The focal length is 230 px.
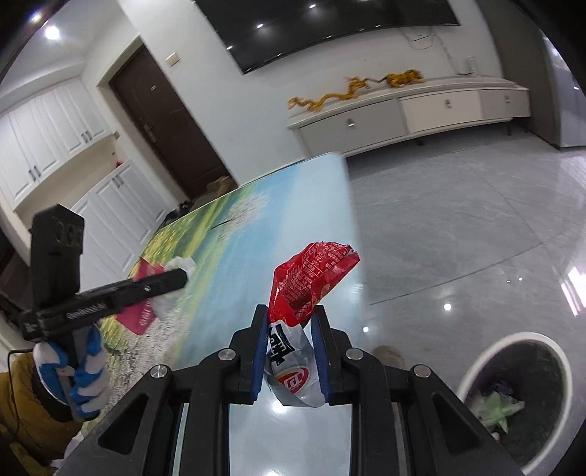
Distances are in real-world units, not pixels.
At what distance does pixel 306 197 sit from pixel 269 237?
84mm

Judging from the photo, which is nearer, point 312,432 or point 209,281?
point 312,432

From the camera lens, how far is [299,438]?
0.117 meters

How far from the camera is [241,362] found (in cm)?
7.6

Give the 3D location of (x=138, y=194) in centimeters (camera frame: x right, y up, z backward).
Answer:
(-159.3, 64.1, -193.5)

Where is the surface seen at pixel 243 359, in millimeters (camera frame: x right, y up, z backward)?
(-17, -39, -77)

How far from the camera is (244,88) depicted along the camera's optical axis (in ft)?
3.751

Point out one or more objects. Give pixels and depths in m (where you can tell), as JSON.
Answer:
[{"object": "dark door", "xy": [164, 128], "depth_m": 1.860}, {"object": "white-rimmed trash bin", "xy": [520, 395]}, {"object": "white sideboard", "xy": [410, 117], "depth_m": 0.956}, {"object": "pink wrapper", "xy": [137, 317], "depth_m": 0.165}]

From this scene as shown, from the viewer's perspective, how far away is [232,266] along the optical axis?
0.291 meters

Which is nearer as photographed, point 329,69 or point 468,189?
point 468,189

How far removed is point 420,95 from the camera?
84.7 cm

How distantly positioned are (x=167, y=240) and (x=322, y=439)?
21.17 inches

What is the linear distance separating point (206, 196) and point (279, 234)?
2.238m

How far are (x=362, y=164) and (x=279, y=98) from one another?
2.239 feet

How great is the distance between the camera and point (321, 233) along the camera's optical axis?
253 millimetres

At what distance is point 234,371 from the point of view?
0.073 meters

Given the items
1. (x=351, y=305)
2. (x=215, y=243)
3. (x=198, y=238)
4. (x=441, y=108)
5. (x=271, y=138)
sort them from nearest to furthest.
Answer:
(x=351, y=305) < (x=215, y=243) < (x=198, y=238) < (x=441, y=108) < (x=271, y=138)

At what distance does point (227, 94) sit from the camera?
116.9 centimetres
